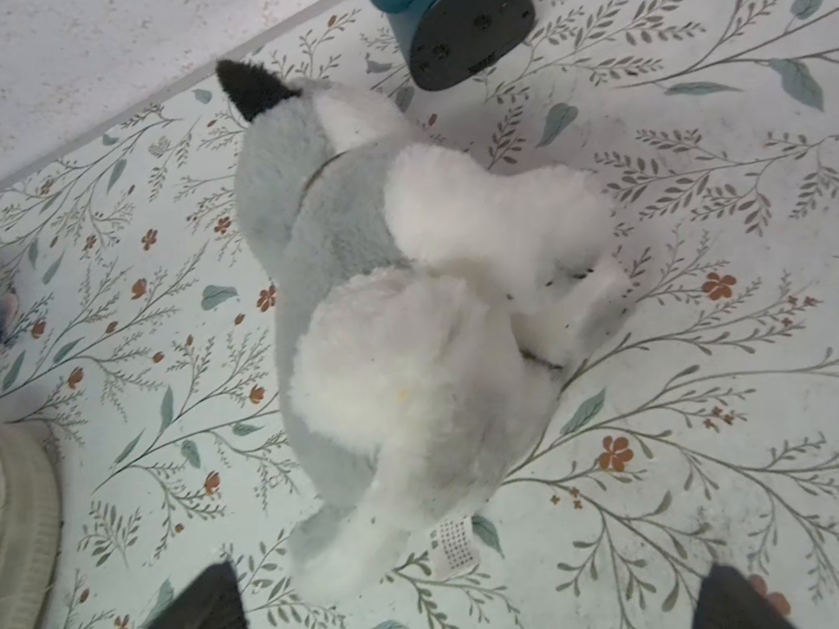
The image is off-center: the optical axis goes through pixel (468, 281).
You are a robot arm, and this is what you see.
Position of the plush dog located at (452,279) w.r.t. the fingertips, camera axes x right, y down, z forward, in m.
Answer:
(-0.007, -0.048, 0.102)
